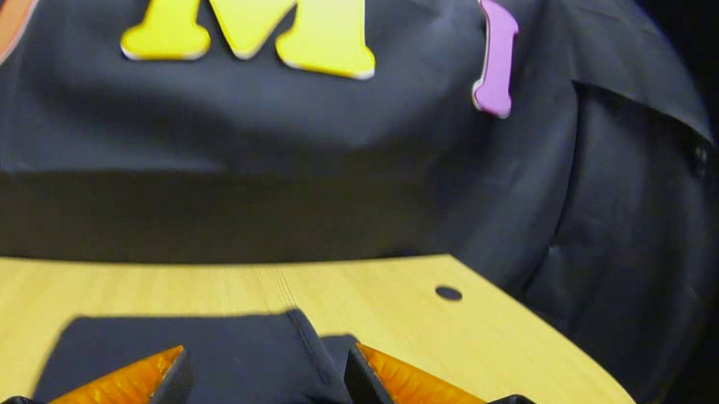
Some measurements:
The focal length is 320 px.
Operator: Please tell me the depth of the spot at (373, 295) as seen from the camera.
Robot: 43.1 centimeters
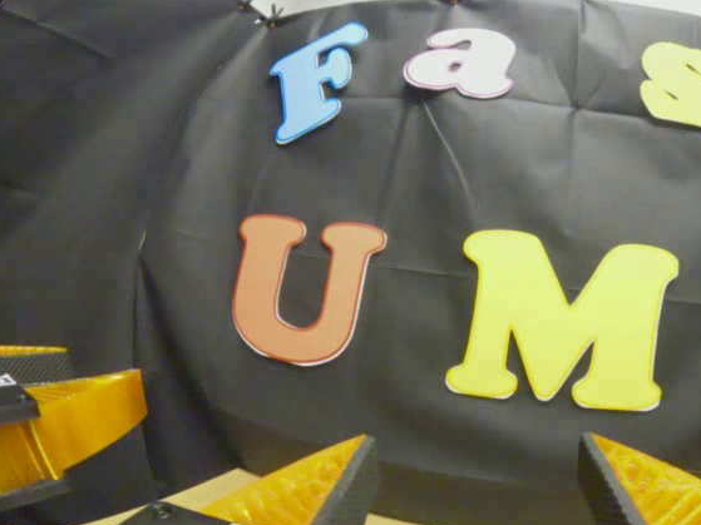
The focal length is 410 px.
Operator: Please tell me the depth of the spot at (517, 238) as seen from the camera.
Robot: 60.2 centimeters
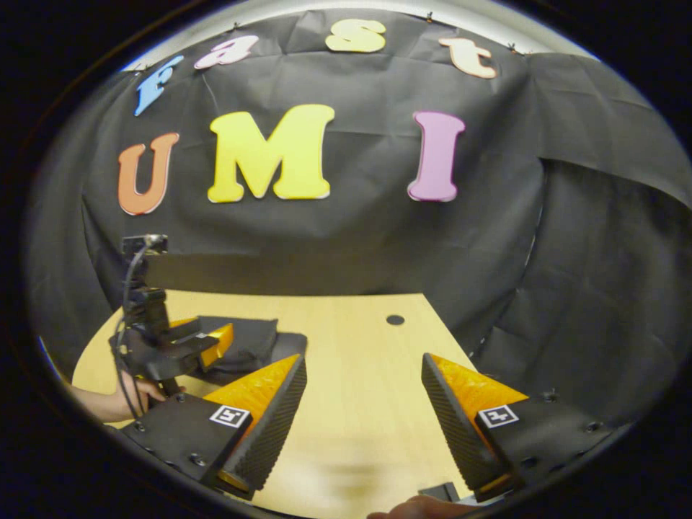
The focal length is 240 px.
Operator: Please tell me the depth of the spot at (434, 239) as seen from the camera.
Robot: 68.8 centimeters
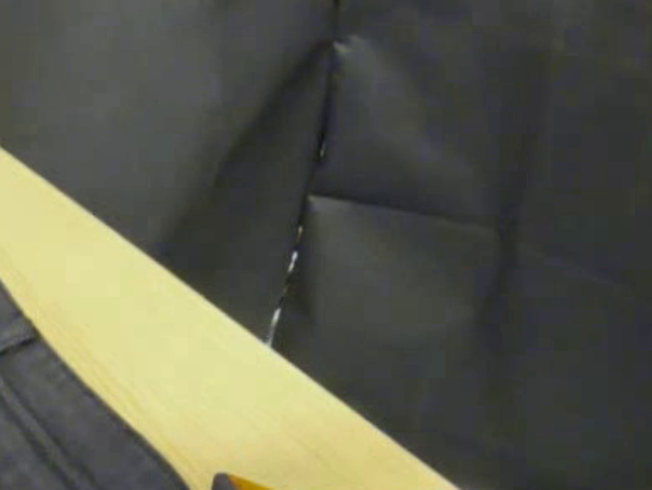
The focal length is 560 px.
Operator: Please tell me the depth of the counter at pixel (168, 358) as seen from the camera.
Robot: 20.8 centimeters
